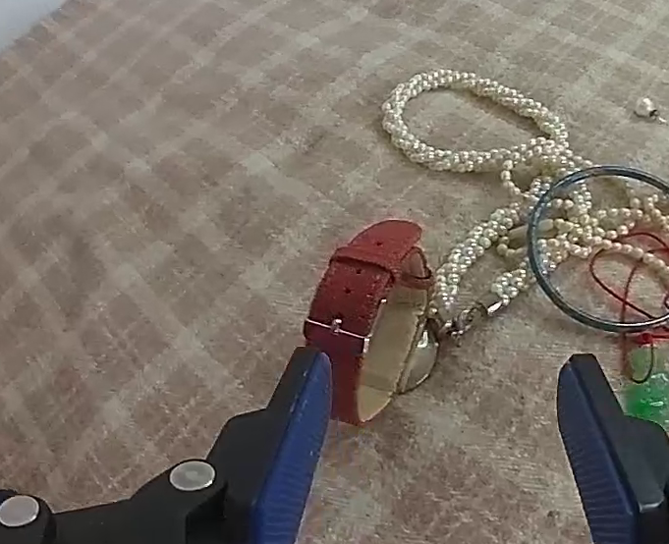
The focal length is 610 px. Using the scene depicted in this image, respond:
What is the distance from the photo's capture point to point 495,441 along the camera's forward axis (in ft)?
0.588

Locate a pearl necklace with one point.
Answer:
(481,150)

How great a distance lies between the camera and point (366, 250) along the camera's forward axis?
172 mm

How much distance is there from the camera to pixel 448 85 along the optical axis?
27.6cm

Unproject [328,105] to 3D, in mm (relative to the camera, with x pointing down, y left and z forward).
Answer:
(-79, 4, 284)

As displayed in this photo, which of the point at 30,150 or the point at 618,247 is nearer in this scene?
the point at 618,247

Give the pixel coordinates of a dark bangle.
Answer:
(619,248)

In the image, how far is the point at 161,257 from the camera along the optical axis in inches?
10.07

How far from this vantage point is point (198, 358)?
8.81 inches

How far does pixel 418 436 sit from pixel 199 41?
0.884 ft

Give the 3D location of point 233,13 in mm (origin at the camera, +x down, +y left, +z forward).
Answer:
(-160, 68, 354)

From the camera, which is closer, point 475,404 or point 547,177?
point 475,404

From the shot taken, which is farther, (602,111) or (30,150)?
(30,150)

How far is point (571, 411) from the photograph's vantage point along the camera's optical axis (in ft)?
0.331

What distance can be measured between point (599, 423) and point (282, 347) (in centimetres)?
14.5

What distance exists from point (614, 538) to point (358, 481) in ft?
0.398

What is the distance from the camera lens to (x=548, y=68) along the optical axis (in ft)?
0.880

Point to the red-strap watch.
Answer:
(373, 317)

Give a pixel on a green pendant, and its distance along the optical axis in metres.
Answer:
(653, 396), 0.169 metres

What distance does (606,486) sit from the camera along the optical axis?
7.7 cm

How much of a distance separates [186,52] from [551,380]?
277 mm
